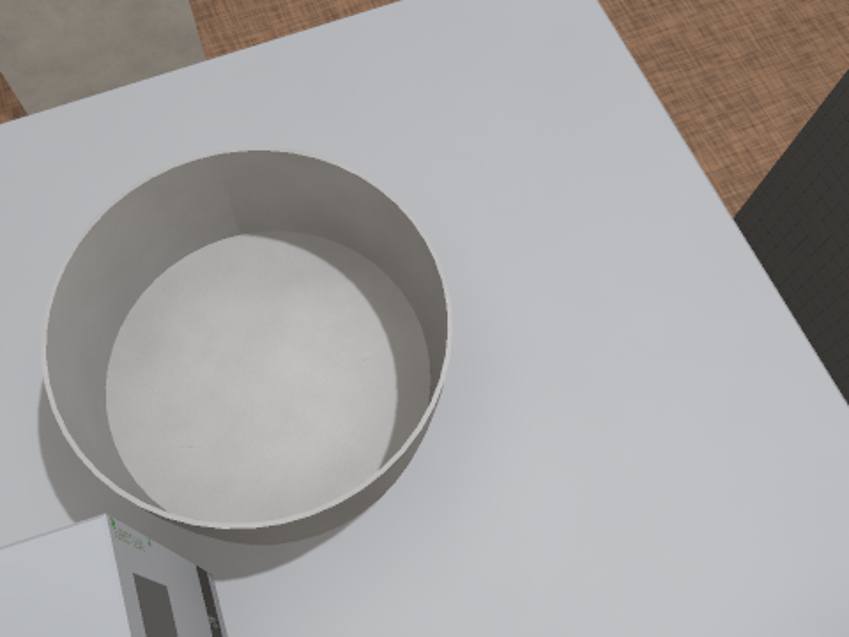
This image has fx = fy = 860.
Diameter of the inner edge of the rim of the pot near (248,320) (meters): 0.125 metres
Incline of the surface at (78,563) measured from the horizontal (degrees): 0°
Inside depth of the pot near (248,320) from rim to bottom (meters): 0.053 metres
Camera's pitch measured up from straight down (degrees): 22°
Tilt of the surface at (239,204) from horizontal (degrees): 86°
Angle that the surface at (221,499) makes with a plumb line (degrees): 90°
